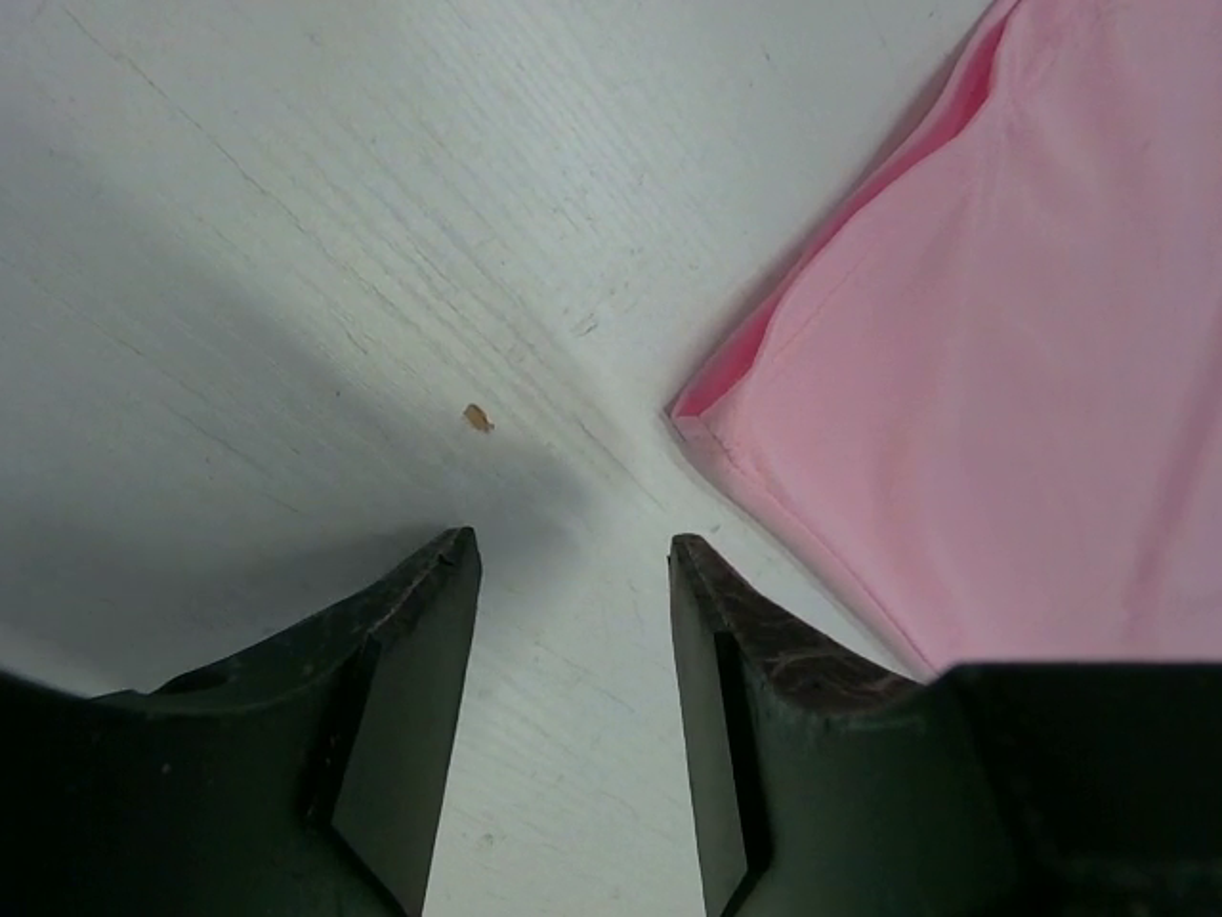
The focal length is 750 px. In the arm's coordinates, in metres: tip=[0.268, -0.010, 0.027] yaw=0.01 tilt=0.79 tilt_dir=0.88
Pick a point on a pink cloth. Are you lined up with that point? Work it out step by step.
Pink cloth: pixel (965, 409)
Going straight down, the gripper lands at: (536, 527)
Error right in the picture ≈ 0.143 m
Error up in the picture ≈ 0.009 m
Picture right, in the arm's axes = (cos(yaw), sin(yaw)) = (cos(0.01), sin(0.01)) = (1.000, 0.010)
Picture up, in the arm's axes = (-sin(yaw), cos(yaw)) = (-0.010, 1.000)
Move = error right * picture right + error up * picture up = 0.143 * (1.000, 0.010) + 0.009 * (-0.010, 1.000) = (0.143, 0.010) m
New position = tip + move = (0.268, -0.010) + (0.143, 0.010) = (0.411, 0.000) m
Length of the move = sqrt(0.143^2 + 0.010^2) = 0.143 m
Lined up (within 0.02 m)? 0.143 >= 0.02, so no
